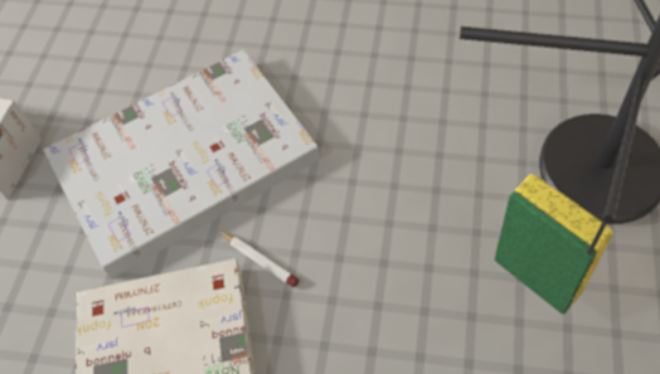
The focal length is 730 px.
(1) How far off is the sponge at pixel x=549, y=243 from the box at pixel x=163, y=351? I need it in metres. Tell me briefly.
Solution: Straight line: 0.315 metres.
(2) What's the distance to the box at pixel x=163, y=351 from the camera position? I need it in metres. Tell me briefly.
Solution: About 0.594 metres from the camera.
(3) Estimate the distance from the camera to the pencil at pixel x=262, y=260. I need it in metres. Tell me briefly.
Solution: 0.645 metres or so.
(4) Quick one: depth of pixel x=168, y=307? I need it in metres. Tell me briefly.
Solution: Roughly 0.613 metres from the viewpoint.
(5) how far the pencil at pixel x=262, y=260 from the book at pixel x=179, y=160
I need it in metres. Tell me briefly.
Solution: 0.128 metres
(6) What depth does the camera see pixel x=300, y=32 at? I need it in metres. Tell me briefly.
Solution: Around 0.791 metres.
(7) how far is pixel x=260, y=69 from pixel x=236, y=166 in real life
I need it in metres. Tell me briefly.
Solution: Straight line: 0.138 metres.
